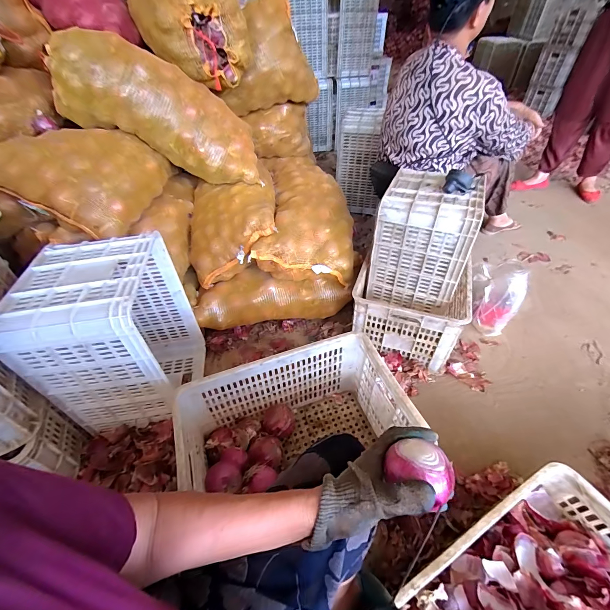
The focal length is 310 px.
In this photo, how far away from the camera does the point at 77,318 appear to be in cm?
62.0

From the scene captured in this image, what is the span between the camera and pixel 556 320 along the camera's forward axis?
1233mm

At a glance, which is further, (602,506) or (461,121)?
(461,121)

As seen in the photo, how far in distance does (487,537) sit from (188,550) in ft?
1.86

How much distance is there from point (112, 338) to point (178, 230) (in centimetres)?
60.5

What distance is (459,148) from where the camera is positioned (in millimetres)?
1116

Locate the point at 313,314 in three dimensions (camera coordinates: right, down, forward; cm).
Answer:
(3.2, 3.7, 120.2)

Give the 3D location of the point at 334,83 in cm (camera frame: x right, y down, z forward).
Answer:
(22.7, -172.9, 238.9)

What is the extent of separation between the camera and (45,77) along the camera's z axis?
113.9cm

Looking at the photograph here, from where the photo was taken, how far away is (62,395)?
2.495 ft

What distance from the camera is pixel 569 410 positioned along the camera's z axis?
965mm

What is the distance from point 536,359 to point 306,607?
111.9 centimetres

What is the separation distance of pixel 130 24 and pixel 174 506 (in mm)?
1538

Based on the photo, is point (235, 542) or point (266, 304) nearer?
point (235, 542)

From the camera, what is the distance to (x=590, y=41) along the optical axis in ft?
5.58

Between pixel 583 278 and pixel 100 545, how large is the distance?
6.157 ft

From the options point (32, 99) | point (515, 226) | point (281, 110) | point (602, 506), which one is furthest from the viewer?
point (515, 226)

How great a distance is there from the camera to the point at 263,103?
136.1cm

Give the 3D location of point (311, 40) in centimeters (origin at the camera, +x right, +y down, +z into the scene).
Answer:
(4.9, -191.3, 221.5)

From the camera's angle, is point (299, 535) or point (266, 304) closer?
point (299, 535)

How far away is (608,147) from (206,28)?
7.304 feet

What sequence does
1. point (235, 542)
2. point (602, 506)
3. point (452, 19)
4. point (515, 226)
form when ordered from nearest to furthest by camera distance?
point (235, 542) < point (602, 506) < point (452, 19) < point (515, 226)

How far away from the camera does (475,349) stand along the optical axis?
1136 millimetres
